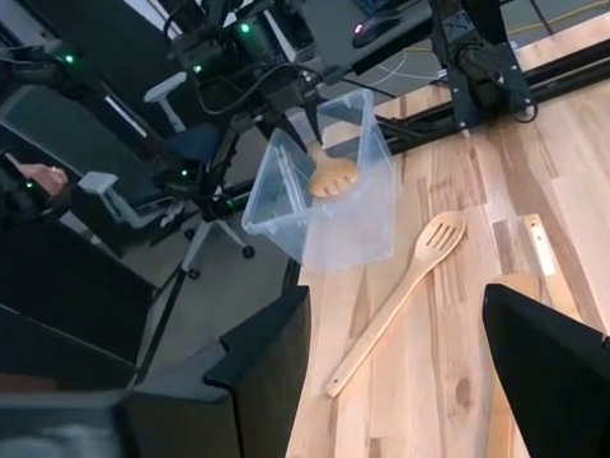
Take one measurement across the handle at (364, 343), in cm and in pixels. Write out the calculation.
True size ≈ 18.9 cm
Opposite edges: (328, 395), (413, 276)
Apparent size = sqrt((413 - 328)^2 + (395 - 276)^2) = 146 px
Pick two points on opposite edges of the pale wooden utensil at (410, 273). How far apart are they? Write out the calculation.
True size ≈ 27.3 cm
Opposite edges: (338, 365), (459, 213)
Apparent size = sqrt((459 - 338)^2 + (365 - 213)^2) = 194 px
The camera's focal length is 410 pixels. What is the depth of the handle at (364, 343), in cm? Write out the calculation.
Distance = focal length * true size / apparent size = 410 * 18.9 / 146 = 53.1 cm
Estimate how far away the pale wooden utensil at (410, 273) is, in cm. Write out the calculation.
Distance = focal length * true size / apparent size = 410 * 27.3 / 194 = 57.7 cm
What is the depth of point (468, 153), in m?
0.68
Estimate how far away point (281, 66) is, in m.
0.56
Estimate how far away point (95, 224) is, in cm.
283.4
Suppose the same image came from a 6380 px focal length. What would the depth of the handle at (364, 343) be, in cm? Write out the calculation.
Distance = focal length * true size / apparent size = 6380 * 18.9 / 146 = 825.9 cm
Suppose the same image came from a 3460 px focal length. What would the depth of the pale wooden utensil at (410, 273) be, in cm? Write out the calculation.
Distance = focal length * true size / apparent size = 3460 * 27.3 / 194 = 486.9 cm
